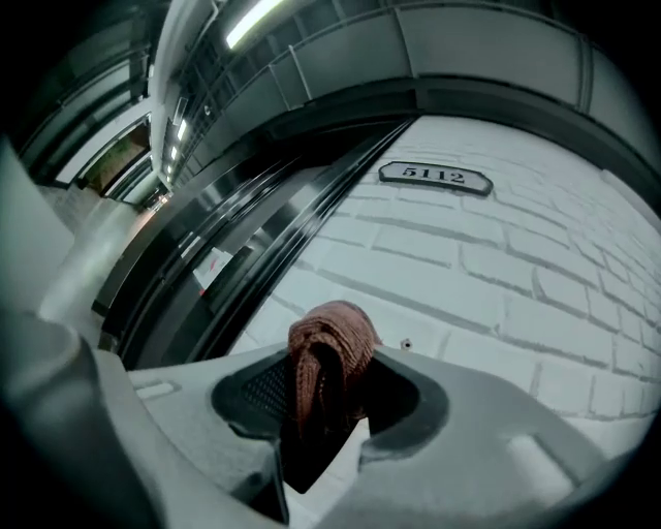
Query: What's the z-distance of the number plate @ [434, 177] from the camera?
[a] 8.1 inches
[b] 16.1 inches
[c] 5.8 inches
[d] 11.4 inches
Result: d
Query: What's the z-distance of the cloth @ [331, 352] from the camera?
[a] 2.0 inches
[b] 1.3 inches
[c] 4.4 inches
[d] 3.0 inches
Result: d
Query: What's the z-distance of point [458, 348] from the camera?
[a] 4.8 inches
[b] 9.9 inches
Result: a
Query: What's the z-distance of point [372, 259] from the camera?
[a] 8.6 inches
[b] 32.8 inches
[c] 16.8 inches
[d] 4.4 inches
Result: a
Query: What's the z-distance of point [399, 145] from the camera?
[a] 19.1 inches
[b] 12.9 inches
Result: a
